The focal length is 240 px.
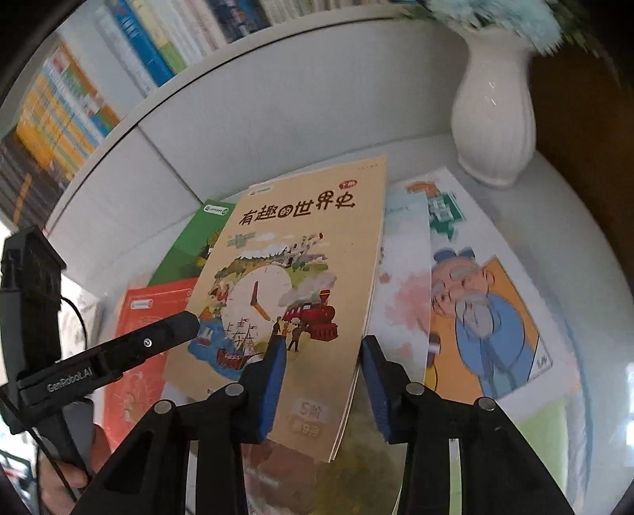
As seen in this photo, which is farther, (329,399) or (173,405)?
(329,399)

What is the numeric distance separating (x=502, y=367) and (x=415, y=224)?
113 millimetres

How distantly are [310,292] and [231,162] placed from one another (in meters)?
0.262

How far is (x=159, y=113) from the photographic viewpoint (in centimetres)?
21.1

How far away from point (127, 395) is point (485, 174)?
1.430 feet

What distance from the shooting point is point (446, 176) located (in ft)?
0.619

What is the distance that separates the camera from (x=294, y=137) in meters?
0.289

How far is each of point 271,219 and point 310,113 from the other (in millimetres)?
170

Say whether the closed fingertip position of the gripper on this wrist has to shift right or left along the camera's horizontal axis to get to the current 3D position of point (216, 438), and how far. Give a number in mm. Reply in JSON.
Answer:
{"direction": "left", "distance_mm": 29}

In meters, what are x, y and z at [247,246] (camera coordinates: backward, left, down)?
(-0.205, 0.061, -0.029)

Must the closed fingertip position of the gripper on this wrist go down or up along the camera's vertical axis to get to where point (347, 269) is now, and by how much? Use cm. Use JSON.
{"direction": "up", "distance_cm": 4.3}

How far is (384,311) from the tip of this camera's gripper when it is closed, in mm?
41

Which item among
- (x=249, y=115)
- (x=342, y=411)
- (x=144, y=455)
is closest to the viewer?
(x=144, y=455)

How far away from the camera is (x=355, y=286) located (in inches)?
5.56

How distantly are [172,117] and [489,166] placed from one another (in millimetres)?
370

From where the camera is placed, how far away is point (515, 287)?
0.120m

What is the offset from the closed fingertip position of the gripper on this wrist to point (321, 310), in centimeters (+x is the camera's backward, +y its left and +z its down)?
(-1.2, -0.1, -1.9)

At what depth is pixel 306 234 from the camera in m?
0.183

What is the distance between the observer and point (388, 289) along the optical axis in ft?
0.467

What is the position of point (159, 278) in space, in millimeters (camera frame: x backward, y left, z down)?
(-259, 198, -2)

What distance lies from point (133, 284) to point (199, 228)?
0.494 ft

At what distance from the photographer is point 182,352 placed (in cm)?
16.9

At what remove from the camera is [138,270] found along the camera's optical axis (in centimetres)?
31.5

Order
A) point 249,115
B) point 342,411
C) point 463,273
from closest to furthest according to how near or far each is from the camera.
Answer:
point 342,411 → point 463,273 → point 249,115

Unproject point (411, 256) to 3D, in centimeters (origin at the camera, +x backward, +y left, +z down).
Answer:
(-15.0, -6.0, -1.5)
